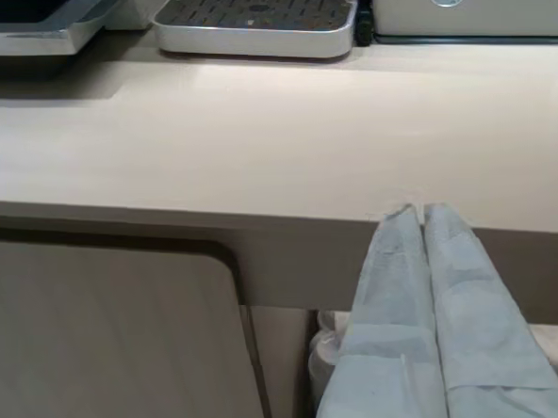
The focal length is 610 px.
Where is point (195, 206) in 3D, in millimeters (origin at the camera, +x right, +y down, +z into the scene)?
(-55, -1, 434)

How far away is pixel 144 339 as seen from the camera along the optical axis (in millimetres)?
528

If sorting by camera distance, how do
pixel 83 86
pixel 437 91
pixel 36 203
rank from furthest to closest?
pixel 83 86 > pixel 437 91 > pixel 36 203

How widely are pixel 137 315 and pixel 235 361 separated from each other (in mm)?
90

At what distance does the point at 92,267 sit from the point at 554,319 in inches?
13.60

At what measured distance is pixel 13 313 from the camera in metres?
0.539

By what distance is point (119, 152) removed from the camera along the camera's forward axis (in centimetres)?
49.6

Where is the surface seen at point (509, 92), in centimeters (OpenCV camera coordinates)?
(19.9, -10.1, 52.0)

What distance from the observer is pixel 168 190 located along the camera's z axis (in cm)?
45.3

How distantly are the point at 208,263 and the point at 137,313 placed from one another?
0.309ft

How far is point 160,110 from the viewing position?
541 millimetres

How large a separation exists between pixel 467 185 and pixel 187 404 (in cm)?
34.0

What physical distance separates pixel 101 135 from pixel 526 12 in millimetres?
400

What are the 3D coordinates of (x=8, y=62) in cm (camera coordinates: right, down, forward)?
(-23.7, -12.8, 60.3)

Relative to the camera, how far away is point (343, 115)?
514 mm

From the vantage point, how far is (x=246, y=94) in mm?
554

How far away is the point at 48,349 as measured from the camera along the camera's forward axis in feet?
1.855

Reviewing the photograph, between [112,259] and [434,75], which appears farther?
[434,75]

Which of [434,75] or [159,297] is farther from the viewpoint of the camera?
[434,75]

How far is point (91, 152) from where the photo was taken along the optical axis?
499mm

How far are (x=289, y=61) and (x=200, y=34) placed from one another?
8.5cm

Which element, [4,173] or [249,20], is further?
[249,20]

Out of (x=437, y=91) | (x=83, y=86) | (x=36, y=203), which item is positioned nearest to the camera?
(x=36, y=203)
